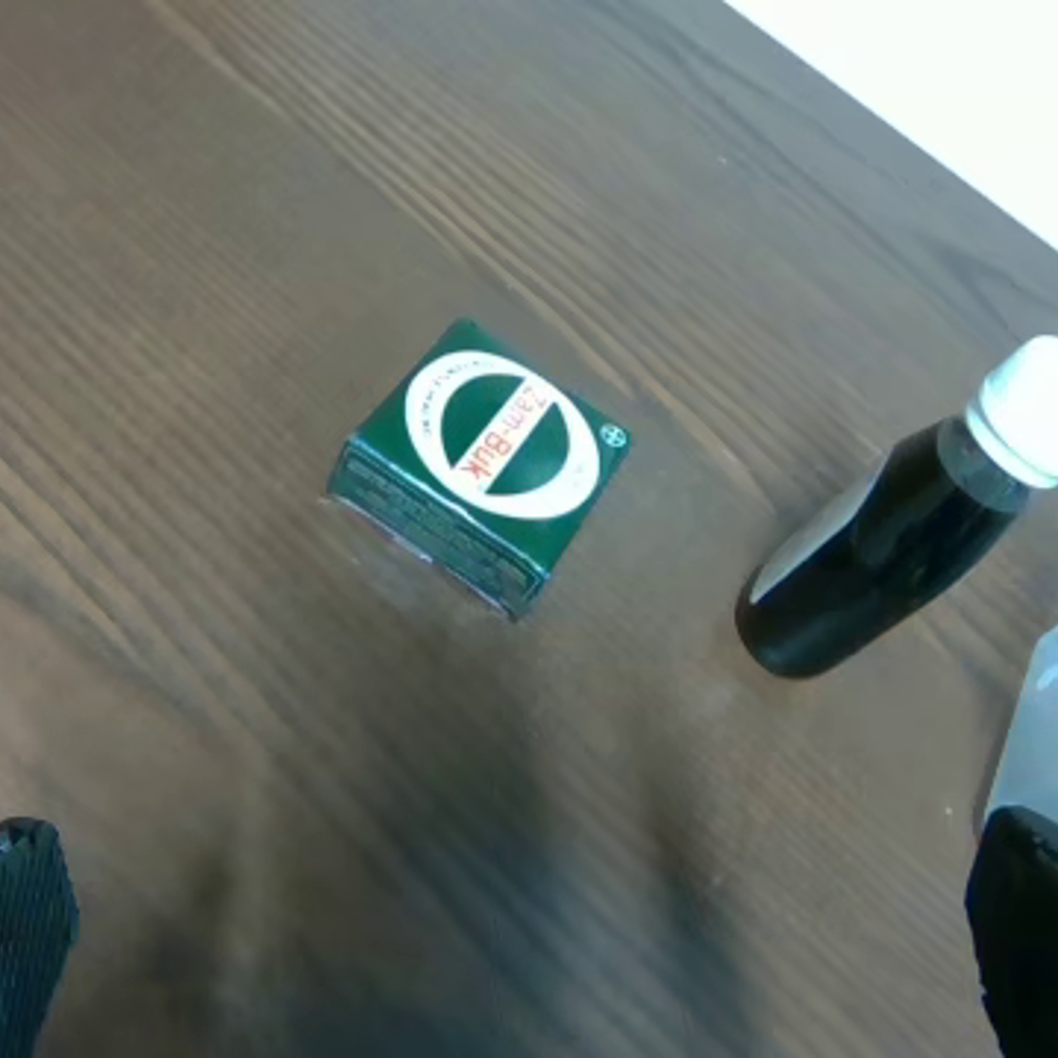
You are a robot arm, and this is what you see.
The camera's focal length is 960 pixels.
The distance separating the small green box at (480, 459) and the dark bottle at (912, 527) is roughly 110 millimetres.
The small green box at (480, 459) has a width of 59 millimetres.
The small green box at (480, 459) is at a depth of 250 millimetres.
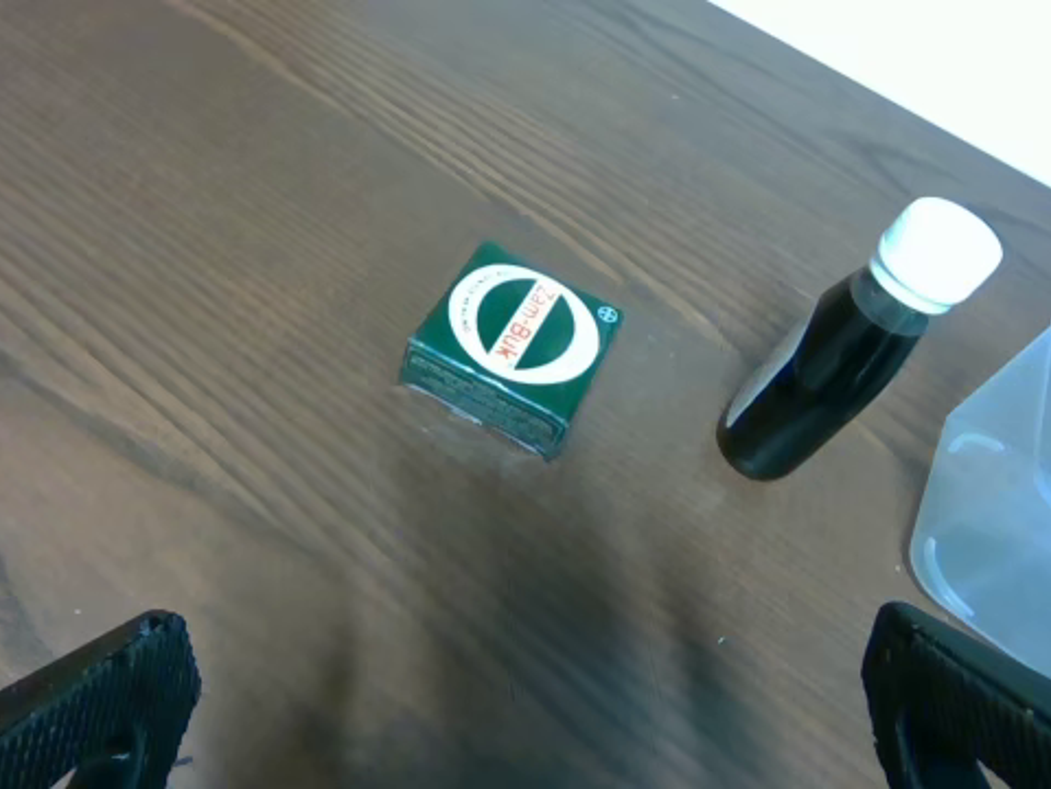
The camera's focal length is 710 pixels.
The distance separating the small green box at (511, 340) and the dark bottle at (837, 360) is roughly 109 millimetres.
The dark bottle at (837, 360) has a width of 33 millimetres.
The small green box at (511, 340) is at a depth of 251 millimetres.
